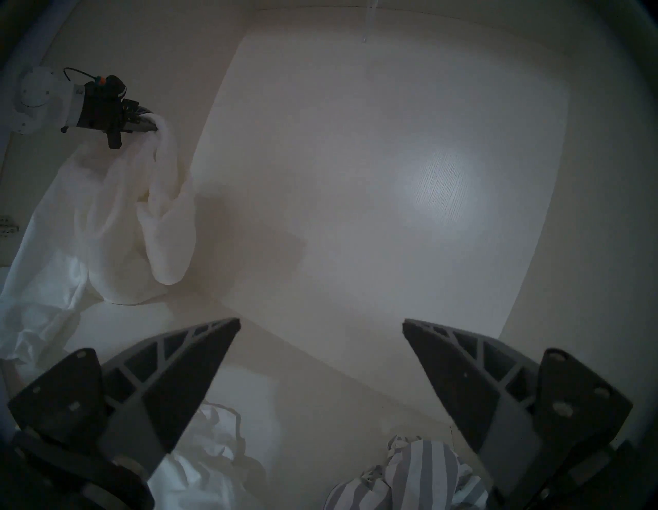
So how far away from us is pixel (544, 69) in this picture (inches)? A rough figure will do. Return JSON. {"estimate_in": 17}
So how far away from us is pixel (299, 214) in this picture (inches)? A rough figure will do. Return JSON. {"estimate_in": 25}
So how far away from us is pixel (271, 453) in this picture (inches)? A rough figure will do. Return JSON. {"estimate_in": 12}
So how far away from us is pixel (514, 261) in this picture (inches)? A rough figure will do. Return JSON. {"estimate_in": 18}
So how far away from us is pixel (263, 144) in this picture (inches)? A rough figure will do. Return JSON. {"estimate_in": 26}
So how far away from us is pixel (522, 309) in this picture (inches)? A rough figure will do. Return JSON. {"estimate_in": 16}
